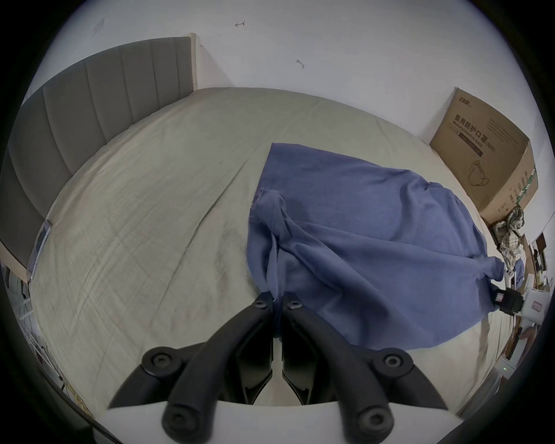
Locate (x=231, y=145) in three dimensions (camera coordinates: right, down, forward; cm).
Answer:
(-8.6, -14.2, 27.1)

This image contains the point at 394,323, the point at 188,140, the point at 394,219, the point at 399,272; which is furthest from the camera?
the point at 188,140

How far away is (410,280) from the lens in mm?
147

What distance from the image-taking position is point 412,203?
218mm

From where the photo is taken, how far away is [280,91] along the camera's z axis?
0.653m

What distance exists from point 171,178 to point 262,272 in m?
0.198

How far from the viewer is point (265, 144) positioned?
0.282 m

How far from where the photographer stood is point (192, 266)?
0.143 metres

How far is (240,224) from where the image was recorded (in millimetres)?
177

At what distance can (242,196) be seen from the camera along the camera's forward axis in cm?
20.1

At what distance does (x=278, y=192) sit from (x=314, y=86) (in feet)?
2.735

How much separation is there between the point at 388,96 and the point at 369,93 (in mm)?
113

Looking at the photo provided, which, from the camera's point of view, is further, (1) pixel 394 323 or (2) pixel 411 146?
(2) pixel 411 146

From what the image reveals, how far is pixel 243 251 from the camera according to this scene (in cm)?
15.9

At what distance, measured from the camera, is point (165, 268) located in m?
0.136

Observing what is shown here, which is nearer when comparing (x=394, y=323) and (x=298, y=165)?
(x=394, y=323)

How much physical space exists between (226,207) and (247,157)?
0.110 m

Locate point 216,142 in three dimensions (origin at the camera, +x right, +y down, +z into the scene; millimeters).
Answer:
(-117, -154, 276)

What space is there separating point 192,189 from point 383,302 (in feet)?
0.851

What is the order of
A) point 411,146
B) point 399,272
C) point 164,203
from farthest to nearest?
point 411,146 → point 164,203 → point 399,272

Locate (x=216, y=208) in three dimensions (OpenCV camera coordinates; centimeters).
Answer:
(-7.3, -1.7, 18.6)

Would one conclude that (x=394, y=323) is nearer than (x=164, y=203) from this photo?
Yes

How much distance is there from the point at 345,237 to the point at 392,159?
0.337 meters
